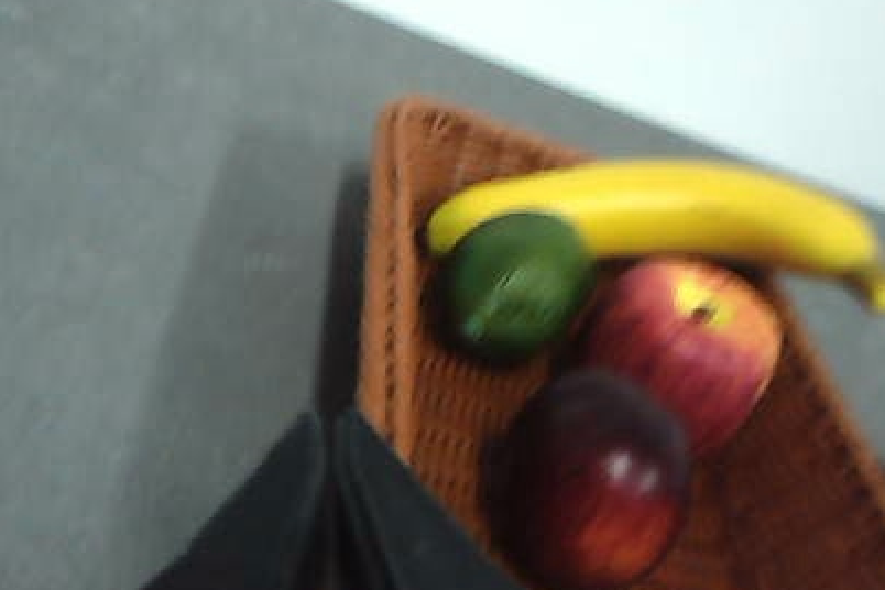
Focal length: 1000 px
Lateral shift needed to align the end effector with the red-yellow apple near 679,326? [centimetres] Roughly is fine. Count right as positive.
13
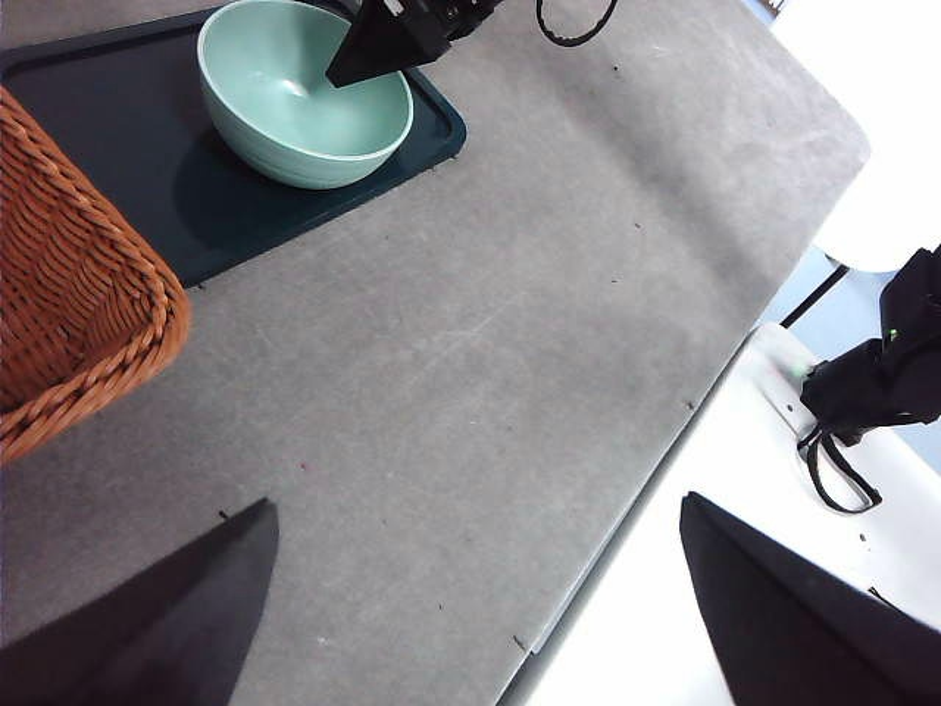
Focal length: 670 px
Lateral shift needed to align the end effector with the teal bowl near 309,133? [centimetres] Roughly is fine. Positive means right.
-11
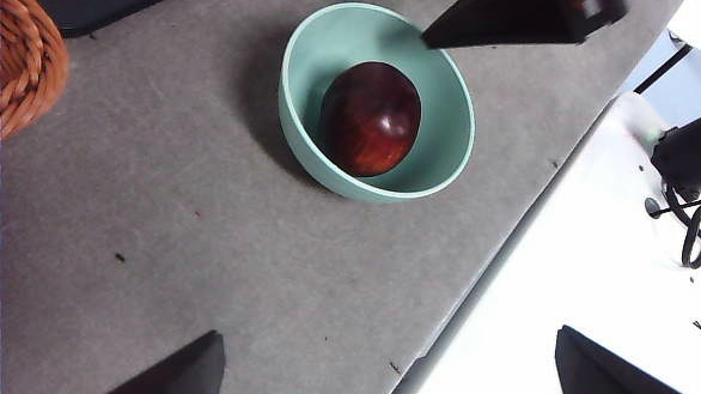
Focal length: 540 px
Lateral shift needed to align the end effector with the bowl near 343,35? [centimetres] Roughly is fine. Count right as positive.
-3
